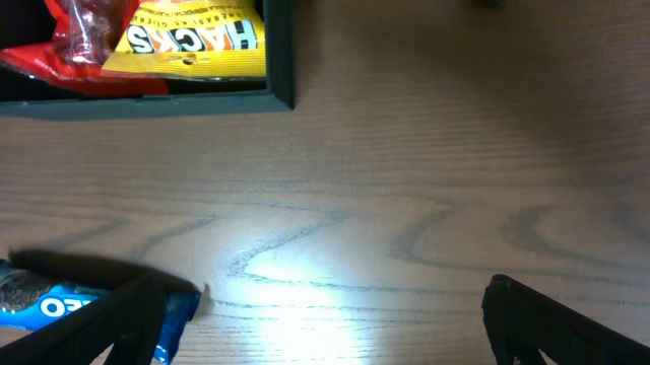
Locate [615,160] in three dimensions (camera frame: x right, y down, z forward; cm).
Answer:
(23.0, -1.6, 25.5)

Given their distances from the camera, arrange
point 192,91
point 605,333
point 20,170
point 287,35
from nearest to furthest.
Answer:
point 605,333 < point 192,91 < point 287,35 < point 20,170

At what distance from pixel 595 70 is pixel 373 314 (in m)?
0.260

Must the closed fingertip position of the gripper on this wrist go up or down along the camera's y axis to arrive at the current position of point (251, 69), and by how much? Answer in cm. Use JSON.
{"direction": "up", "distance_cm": 10.7}

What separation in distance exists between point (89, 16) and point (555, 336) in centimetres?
29.6

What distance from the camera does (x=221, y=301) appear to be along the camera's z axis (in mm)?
285

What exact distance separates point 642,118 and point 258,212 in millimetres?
309

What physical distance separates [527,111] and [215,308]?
0.998ft

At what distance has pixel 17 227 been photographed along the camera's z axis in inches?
11.39

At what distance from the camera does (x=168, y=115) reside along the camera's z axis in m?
0.259

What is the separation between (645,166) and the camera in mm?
254

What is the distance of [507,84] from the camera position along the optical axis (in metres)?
0.255

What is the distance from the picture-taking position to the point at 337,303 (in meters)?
0.279

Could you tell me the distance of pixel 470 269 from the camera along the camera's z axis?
26.9 centimetres

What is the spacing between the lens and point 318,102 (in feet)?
0.869

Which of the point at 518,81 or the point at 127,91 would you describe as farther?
the point at 518,81

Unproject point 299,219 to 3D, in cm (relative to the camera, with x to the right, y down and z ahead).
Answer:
(-1.9, 3.2, 27.4)

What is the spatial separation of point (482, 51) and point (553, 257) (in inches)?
6.87

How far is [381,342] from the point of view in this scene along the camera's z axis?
0.917 ft

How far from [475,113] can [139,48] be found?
0.249m

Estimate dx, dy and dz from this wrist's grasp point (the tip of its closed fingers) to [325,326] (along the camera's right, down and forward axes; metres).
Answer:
(0.003, 0.090, 0.187)

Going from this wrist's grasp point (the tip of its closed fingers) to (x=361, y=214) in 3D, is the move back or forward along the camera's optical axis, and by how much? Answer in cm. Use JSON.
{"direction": "forward", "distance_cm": 17.6}

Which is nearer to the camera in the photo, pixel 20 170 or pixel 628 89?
pixel 628 89

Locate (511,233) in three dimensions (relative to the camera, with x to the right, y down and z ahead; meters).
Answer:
(0.153, 0.043, 0.265)

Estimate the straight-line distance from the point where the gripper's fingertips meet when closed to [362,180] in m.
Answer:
0.180

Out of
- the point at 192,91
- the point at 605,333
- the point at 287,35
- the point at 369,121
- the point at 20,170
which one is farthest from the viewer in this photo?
the point at 20,170

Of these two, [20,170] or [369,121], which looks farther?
[20,170]
